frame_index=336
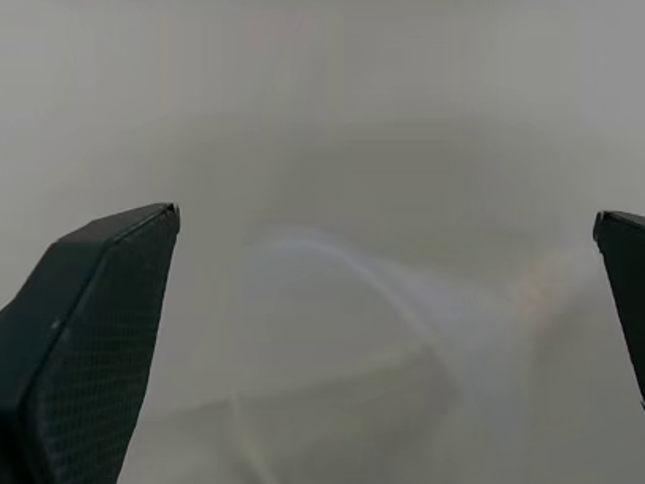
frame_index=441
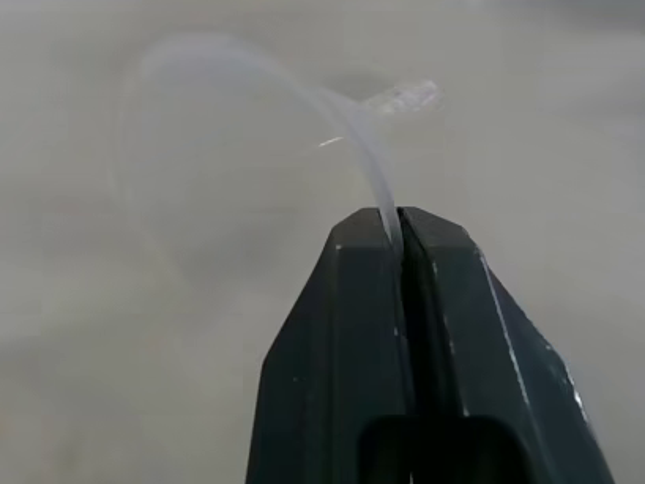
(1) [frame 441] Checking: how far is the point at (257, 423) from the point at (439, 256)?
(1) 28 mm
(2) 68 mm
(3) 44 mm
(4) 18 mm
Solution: 1
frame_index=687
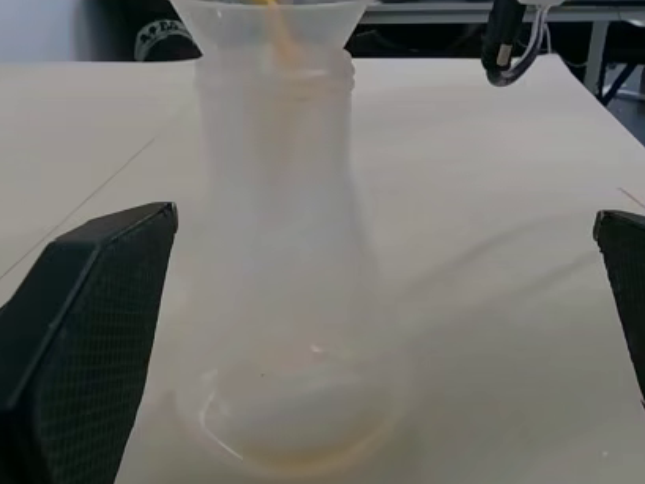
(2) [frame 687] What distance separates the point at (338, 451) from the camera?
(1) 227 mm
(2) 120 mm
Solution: 1
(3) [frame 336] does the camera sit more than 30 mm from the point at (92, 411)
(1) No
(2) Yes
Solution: 2
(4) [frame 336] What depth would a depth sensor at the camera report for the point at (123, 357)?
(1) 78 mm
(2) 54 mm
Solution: 1
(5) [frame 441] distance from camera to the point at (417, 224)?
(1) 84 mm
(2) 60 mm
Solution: 1
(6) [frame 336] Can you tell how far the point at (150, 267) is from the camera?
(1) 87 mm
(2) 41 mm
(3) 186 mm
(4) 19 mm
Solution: 1
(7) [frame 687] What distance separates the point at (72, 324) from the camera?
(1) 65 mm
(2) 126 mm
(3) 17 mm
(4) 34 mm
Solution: 1
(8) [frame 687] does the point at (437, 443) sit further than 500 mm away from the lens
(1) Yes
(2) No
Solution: 2
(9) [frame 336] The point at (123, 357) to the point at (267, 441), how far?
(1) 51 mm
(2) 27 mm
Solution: 1
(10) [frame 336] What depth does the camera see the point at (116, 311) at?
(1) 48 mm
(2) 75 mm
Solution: 2
